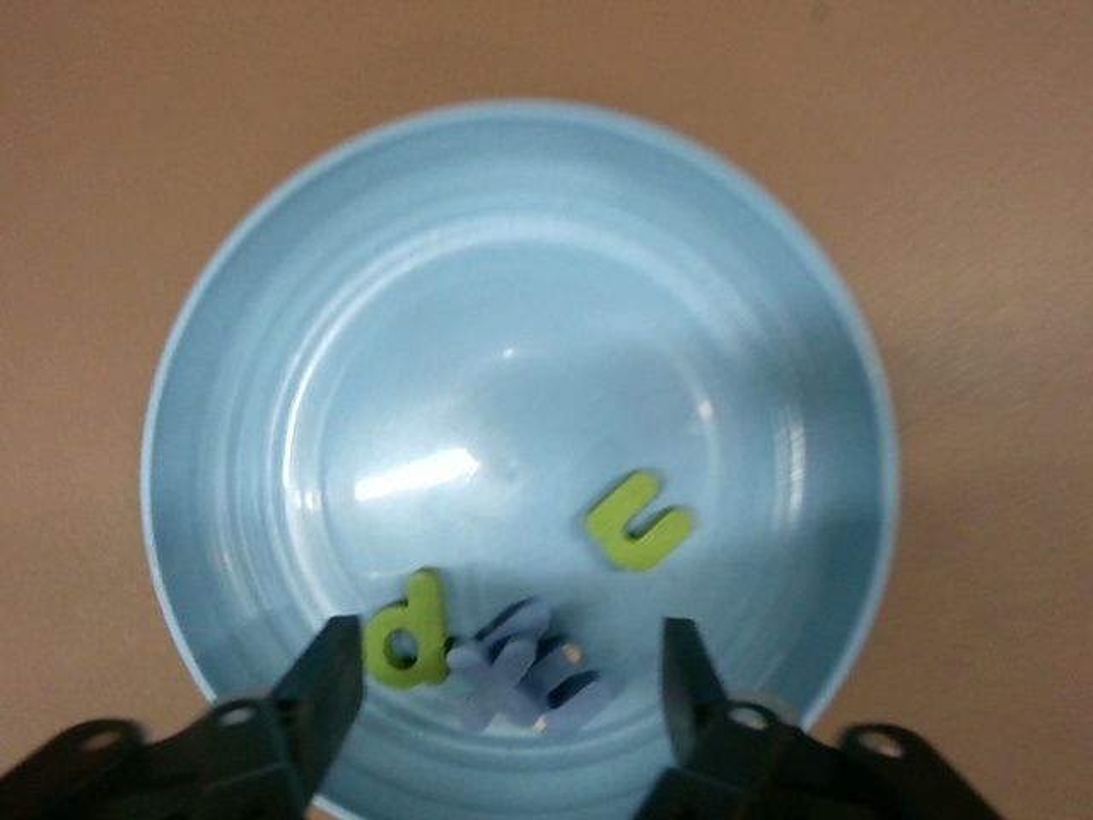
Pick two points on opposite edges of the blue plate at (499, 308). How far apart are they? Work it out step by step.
Actual size ≈ 19.8 cm
Edge pixels: (144, 461), (895, 461)
Size in the image = 895 − 144 = 751 px
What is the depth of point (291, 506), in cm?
19.6
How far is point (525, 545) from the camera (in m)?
0.195
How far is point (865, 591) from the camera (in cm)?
16.8
